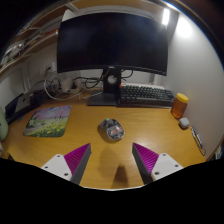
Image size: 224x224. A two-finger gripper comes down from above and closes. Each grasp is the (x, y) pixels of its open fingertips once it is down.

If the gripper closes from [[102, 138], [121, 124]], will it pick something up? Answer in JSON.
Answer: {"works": true}

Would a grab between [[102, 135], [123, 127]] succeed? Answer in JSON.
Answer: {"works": true}

